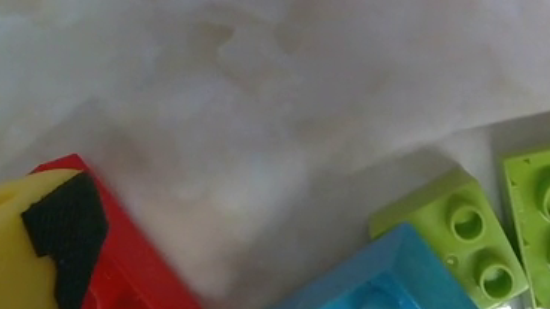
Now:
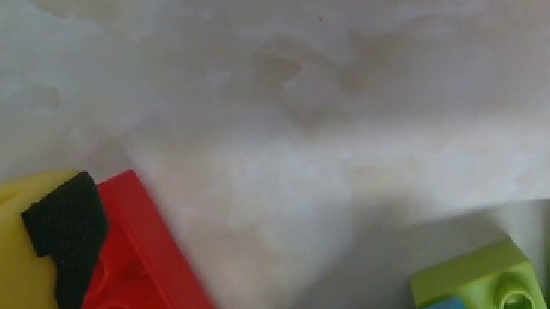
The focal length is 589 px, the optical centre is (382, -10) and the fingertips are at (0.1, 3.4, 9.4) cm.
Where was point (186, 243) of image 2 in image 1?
[139, 218]
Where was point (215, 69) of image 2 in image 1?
[148, 44]
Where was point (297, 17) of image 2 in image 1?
out of view
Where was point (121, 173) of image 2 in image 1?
[64, 158]
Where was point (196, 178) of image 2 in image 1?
[141, 153]
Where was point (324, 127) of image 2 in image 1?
[263, 86]
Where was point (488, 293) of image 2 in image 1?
[439, 215]
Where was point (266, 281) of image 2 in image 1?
[224, 244]
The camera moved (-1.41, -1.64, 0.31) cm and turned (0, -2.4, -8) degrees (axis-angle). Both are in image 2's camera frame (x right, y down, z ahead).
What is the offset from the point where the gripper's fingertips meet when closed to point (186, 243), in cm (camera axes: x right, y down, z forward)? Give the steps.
Same point in image 1: (139, 218)
Lens distortion: small
Without the rotation = (139, 218) rotated by (0, 2.4, 8) degrees = (139, 180)
Parallax in y = 180 - 243 = -63 px
Pixels from centre = 180 - (-10) = 190 px
Depth = (focal length × move down - pixels from centre × move ahead) / parallax = (589 × (-1.64) - 190 × 0.31) / (-63) = (-965.96 - 58.9) / (-63) = -1024.86 / (-63) = 16.3 cm
Right of the camera = (x - centre x) × depth / focal length = (186 - 382) × 16.3 / 589 = -5.4 cm
Down from the camera = (y - centre y) × depth / focal length = (243 - (-10)) × 16.3 / 589 = 7.0 cm
Offset = (right, down, depth) - fingertips = (-5.4, 7.0, 16.3) - (0.1, 3.4, 9.4) = (-5.5, 3.6, 6.9) cm
Would the fingertips close on that exact spot? no
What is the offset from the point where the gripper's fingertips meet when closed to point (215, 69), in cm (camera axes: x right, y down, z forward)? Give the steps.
Same point in image 1: (148, 44)
Lens distortion: small
Without the rotation = (148, 44) rotated by (0, 2.4, 8) degrees = (171, 12)
Parallax in y = 12 - 69 = -57 px
Pixels from centre = 12 - (-10) = 22 px
Depth = (focal length × move down - pixels from centre × move ahead) / parallax = (589 × (-1.64) - 22 × 0.31) / (-57) = (-965.96 - 6.82) / (-57) = -972.78 / (-57) = 17.1 cm
Right of the camera = (x - centre x) × depth / focal length = (215 - 382) × 17.1 / 589 = -4.8 cm
Down from the camera = (y - centre y) × depth / focal length = (69 - (-10)) × 17.1 / 589 = 2.3 cm
Offset = (right, down, depth) - fingertips = (-4.8, 2.3, 17.1) - (0.1, 3.4, 9.4) = (-4.9, -1.1, 7.7) cm
Would the fingertips close on that exact spot? no
